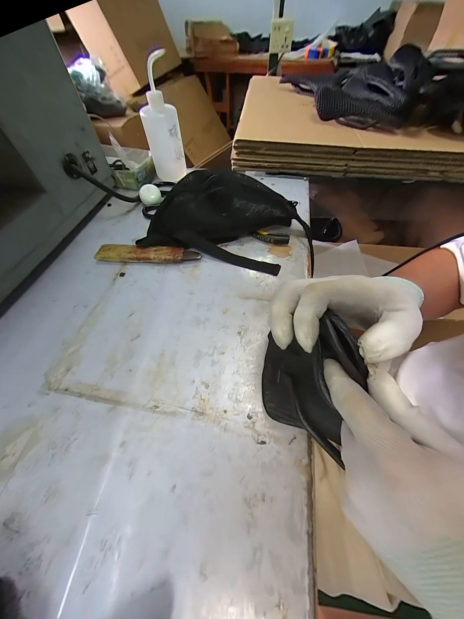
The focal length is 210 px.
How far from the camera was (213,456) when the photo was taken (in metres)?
0.231

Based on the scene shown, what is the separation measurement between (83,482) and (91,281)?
29.0cm

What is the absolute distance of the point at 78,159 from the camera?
0.413 metres

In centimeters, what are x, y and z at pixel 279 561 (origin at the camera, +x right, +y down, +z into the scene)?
(4.2, 22.1, 18.7)

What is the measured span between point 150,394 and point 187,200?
34.2cm

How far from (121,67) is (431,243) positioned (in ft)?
8.659

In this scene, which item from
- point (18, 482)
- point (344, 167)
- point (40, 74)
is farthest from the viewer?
point (344, 167)

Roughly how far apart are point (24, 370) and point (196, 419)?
240 millimetres

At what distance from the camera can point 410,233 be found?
1094 millimetres

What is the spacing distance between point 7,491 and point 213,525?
0.691ft

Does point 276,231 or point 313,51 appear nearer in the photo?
point 276,231

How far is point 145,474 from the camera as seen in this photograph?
223 mm

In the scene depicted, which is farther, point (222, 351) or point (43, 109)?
point (43, 109)

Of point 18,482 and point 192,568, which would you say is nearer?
point 192,568

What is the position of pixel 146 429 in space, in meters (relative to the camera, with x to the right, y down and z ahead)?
(-0.098, 0.139, 0.246)

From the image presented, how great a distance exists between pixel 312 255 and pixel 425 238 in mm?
1101

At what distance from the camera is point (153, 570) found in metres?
0.184

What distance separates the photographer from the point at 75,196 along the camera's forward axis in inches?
16.23

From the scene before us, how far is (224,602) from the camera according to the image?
6.92 inches

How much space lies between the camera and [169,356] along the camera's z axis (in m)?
0.291

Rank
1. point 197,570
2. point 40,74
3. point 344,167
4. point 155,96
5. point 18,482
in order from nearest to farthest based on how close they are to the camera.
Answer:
point 197,570
point 18,482
point 40,74
point 155,96
point 344,167

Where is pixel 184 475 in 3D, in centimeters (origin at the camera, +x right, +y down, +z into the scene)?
(-5.0, 17.4, 22.2)

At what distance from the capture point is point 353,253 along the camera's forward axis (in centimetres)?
80.6
